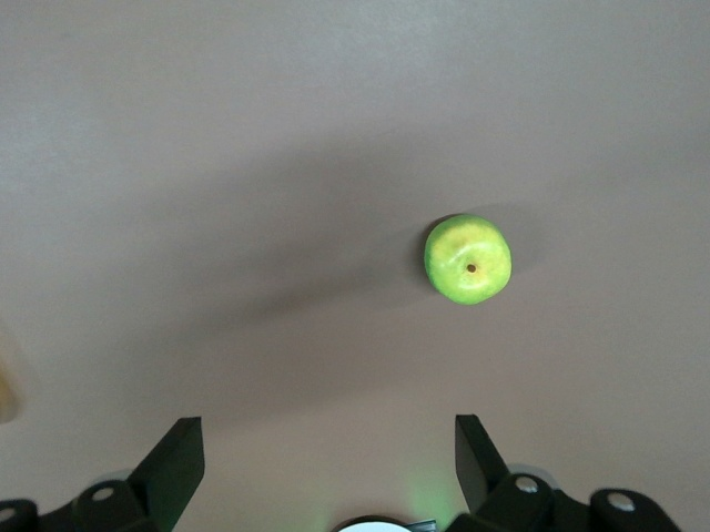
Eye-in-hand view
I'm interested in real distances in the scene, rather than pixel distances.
range the point at (x=241, y=289) to the point at (x=82, y=466): 13.5 inches
measured depth of the point at (x=548, y=222): 16.9 inches
camera-to-point at (x=24, y=166) distance: 15.9 inches
camera range to the point at (x=241, y=289): 17.9 inches
the point at (x=44, y=483) → the point at (x=548, y=222) length: 27.7 inches
camera-to-point at (x=209, y=377) distance: 19.6 inches
